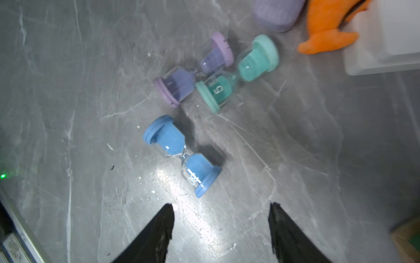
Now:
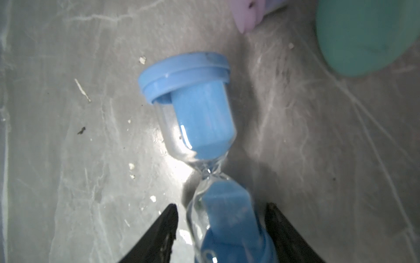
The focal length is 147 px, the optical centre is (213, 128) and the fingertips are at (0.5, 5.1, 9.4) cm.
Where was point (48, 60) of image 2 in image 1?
[93, 138]
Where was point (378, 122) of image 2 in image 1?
[238, 126]
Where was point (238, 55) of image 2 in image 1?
[179, 114]
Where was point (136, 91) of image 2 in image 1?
[138, 140]
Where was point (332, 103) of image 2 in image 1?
[219, 123]
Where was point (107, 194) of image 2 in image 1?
[129, 198]
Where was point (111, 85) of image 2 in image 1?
[125, 141]
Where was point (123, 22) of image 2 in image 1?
[127, 113]
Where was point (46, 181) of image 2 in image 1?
[94, 202]
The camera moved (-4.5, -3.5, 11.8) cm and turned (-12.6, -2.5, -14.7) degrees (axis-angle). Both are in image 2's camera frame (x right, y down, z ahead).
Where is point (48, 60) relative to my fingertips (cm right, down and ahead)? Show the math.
In image 1: (93, 138)
Lens distortion: small
Without the rotation = (93, 138) rotated by (12.6, 2.5, 14.7) degrees = (105, 76)
Disparity in x = 105 - 48 = 57 px
Pixels from centre = 105 - 213 = -108 px
Depth = (focal length * move right - pixels from centre * move ahead) / disparity = (147 * (-4.5) - (-108) * 11.8) / 57 = (-661.5 - (-1274.4)) / 57 = 612.9 / 57 = 10.8 cm
Right of the camera: about -12.1 cm
Down from the camera: about -4.6 cm
Offset = (right, down, depth) - fingertips = (-12.1, -4.6, 10.8) - (0.5, 5.1, 9.4) = (-12.6, -9.7, 1.4) cm
If I closed now, would that point be between the fingertips? no
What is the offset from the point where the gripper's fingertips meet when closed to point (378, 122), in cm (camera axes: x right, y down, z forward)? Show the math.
In image 1: (238, 126)
Lens distortion: small
Without the rotation = (238, 126) rotated by (12.6, 2.5, 14.7) degrees = (249, 101)
Disparity in x = 249 - 378 = -129 px
Pixels from centre = 249 - 213 = 36 px
Depth = (focal length * move right - pixels from centre * move ahead) / disparity = (147 * (-4.5) - 36 * 11.8) / (-129) = (-661.5 - 424.8) / (-129) = -1086.3 / (-129) = 8.4 cm
Right of the camera = (x - centre x) * depth / focal length = (378 - 213) * 8.4 / 147 = 9.4 cm
Down from the camera = (y - centre y) * depth / focal length = (122 - 128) * 8.4 / 147 = -0.3 cm
Offset = (right, down, depth) - fingertips = (9.4, -0.3, 8.4) - (0.5, 5.1, 9.4) = (8.9, -5.4, -1.0) cm
If I closed now, would that point be between the fingertips? no
